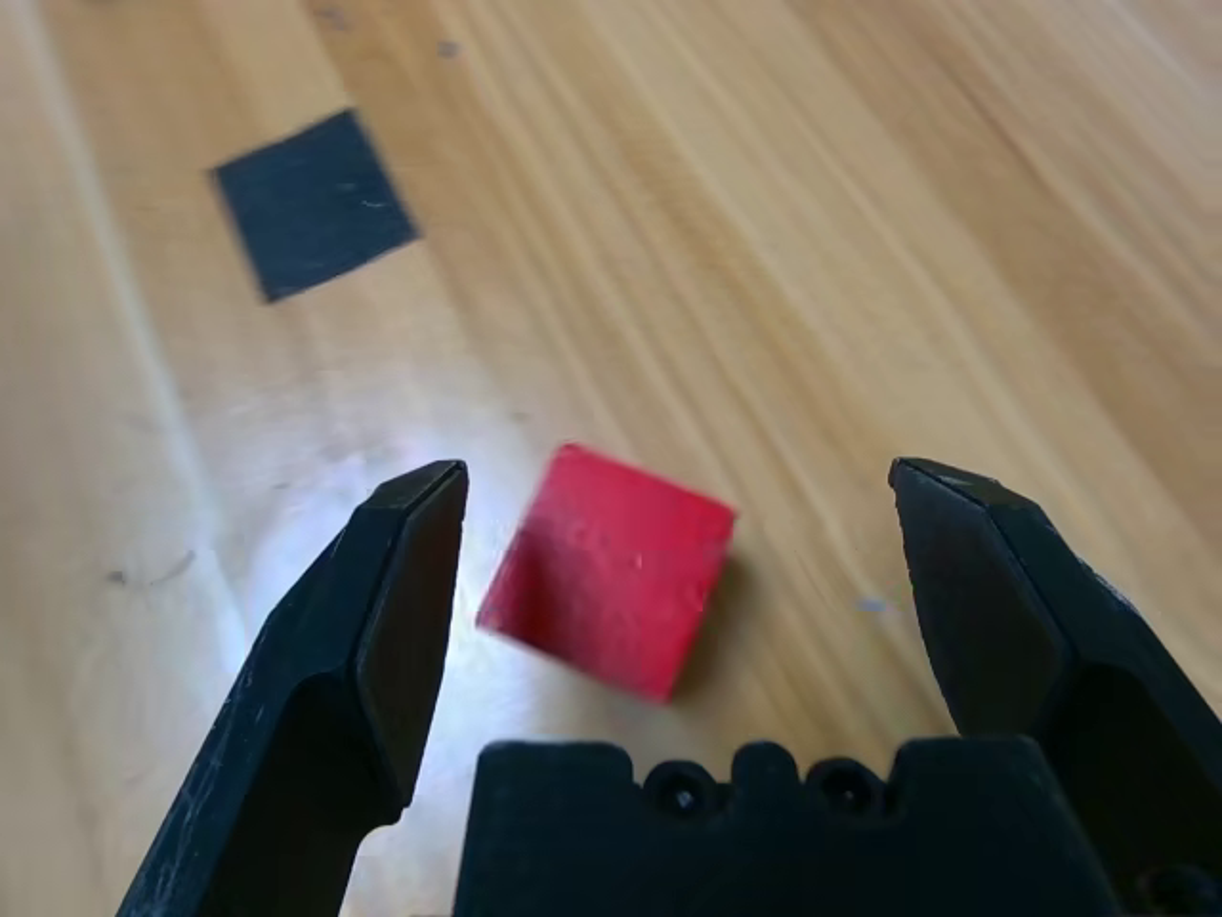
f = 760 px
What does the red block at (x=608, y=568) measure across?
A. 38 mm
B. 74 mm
A.
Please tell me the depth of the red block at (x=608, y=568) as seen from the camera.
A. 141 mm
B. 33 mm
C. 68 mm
A.
